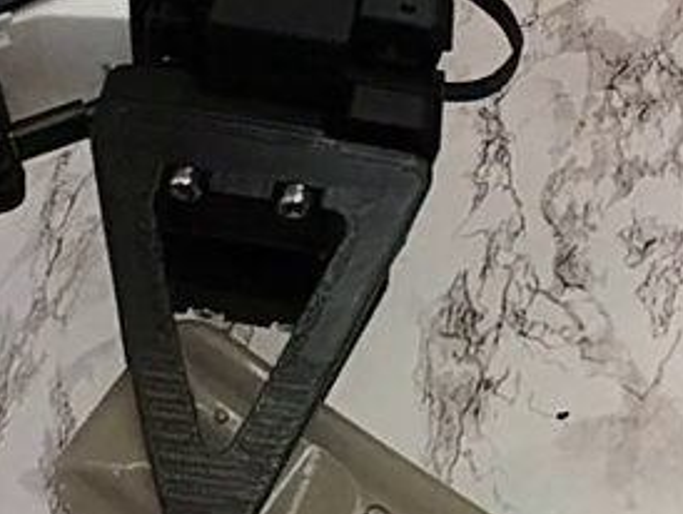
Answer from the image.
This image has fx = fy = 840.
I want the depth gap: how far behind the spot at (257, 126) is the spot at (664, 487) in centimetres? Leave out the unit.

13.8

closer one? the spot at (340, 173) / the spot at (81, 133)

spot at (340, 173)

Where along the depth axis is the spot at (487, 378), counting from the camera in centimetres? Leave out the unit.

35.8

